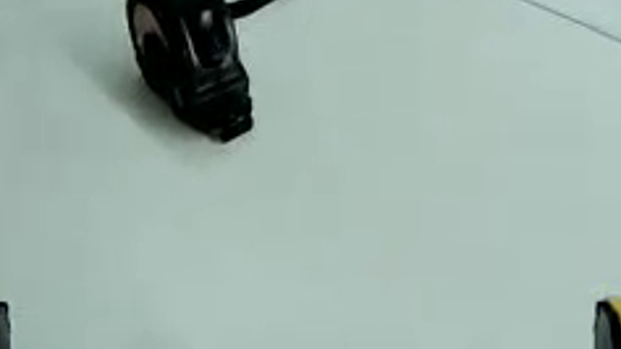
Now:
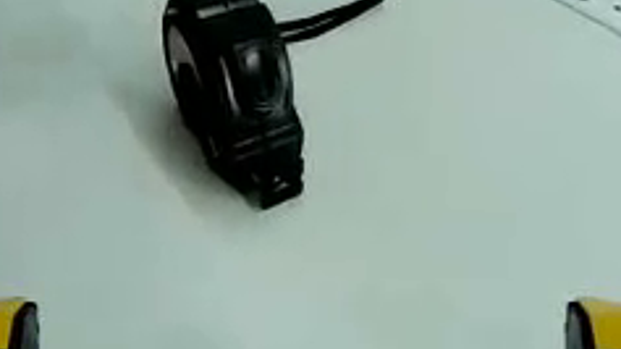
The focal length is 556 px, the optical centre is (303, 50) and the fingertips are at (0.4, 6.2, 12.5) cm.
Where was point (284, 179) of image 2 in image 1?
[238, 115]
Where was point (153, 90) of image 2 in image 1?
[117, 64]
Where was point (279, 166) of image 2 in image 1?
[232, 106]
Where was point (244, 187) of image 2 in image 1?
[206, 126]
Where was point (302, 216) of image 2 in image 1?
[255, 144]
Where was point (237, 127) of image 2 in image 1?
[197, 76]
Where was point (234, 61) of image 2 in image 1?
[192, 22]
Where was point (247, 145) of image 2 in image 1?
[207, 89]
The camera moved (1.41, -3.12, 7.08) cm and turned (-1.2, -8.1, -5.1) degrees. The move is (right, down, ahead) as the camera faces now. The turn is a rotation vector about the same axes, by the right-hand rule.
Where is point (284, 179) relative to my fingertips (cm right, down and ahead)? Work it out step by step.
Match in image 1: (238, 115)
Lens distortion: small
Corrected for the turn = (238, 115) rotated by (1.2, 8.1, 5.1) degrees = (312, 100)
Disparity in y = 100 − 179 = -79 px
Pixels from centre = 100 − 50 = 50 px
Depth = (focal length × move down − pixels from centre × move ahead) ÷ disparity = (556 × (-3.12) − 50 × 7.08) ÷ (-79) = (-1734.72 − 354) ÷ (-79) = -2088.72 ÷ (-79) = 26.4 cm
Right of the camera = (x − centre x) × depth ÷ focal length = (284 − 303) × 26.4 ÷ 556 = -0.9 cm
Down from the camera = (y − centre y) × depth ÷ focal length = (179 − 50) × 26.4 ÷ 556 = 6.1 cm
From the fingertips = (right, down, depth) − fingertips = (-0.9, 6.1, 26.4) − (0.4, 6.2, 12.5) = (-1.3, -0.1, 13.9) cm
Would the fingertips close on that exact spot? no
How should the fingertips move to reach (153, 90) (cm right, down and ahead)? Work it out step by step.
Match in image 1: (117, 64)
Lens distortion: too large to triangulate
Depth ≈ 33.5 cm
Right of the camera ≈ -9.3 cm
Down from the camera ≈ 2.5 cm
From the fingertips = (right, down, depth) − fingertips = (-9.3, 2.5, 33.5) − (0.4, 6.2, 12.5) = (-9.7, -3.7, 21.0) cm
Would the fingertips close on that exact spot? no
